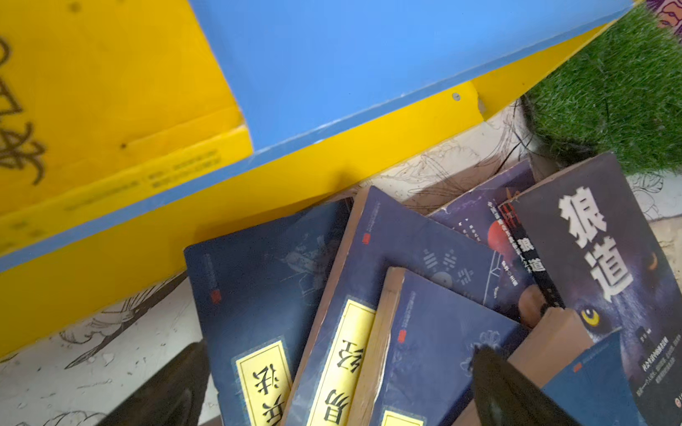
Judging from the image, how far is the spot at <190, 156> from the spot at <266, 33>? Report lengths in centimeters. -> 6.2 centimeters
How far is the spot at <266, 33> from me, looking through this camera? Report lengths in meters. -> 0.112 meters
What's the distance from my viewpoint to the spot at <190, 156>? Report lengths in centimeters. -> 8.4 centimeters
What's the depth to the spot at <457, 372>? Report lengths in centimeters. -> 19.6 centimeters
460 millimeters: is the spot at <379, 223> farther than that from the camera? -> nope
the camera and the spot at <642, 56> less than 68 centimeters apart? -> yep
